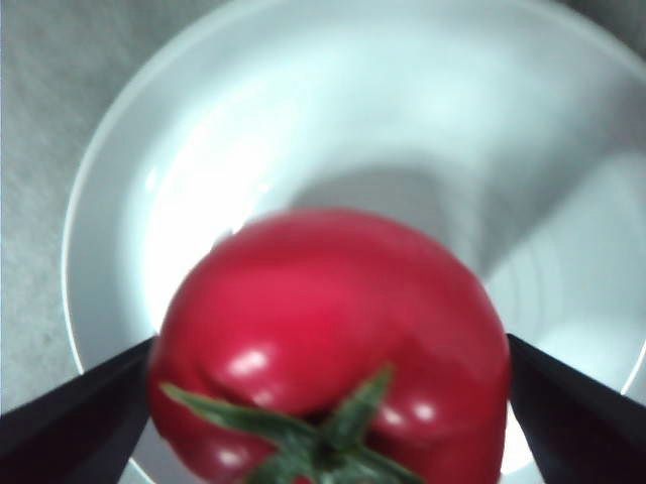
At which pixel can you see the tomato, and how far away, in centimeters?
(323, 301), 8.0 centimetres
